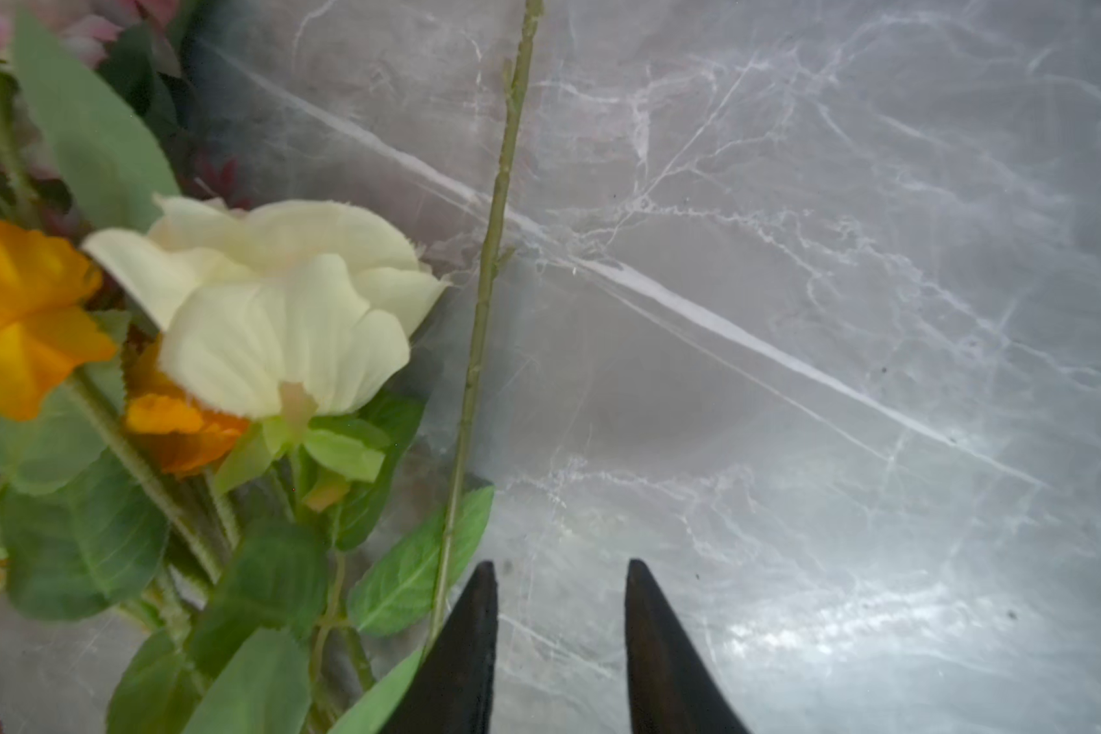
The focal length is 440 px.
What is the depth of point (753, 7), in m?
0.12
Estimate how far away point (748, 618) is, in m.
0.14
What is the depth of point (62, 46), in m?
0.10
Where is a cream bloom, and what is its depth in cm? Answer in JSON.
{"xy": [285, 346], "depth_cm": 10.4}
